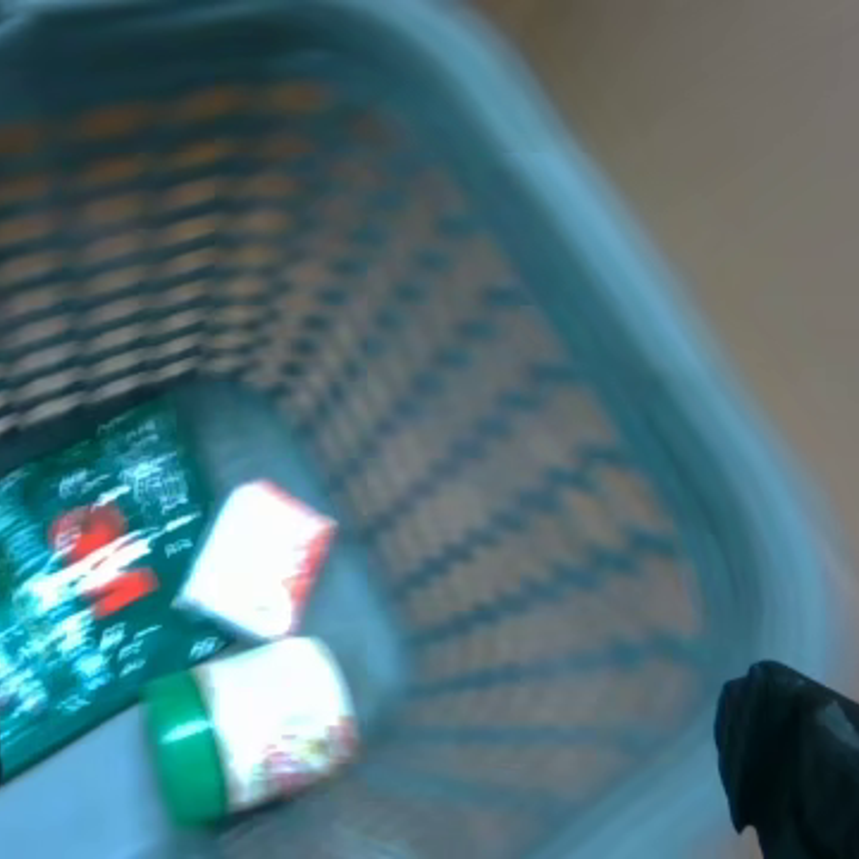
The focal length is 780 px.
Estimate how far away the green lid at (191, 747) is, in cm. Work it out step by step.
Actual size: about 2.7 cm
Edge pixels: (155, 756), (215, 742)
Size in the image = sqrt((215 - 155)^2 + (756 - 742)^2) = 62 px
Depth = focal length * actual size / size in the image = 780 * 2.7 / 62 = 34.0 cm
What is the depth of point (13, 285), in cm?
32.7
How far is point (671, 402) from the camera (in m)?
0.25
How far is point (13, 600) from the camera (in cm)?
37.4
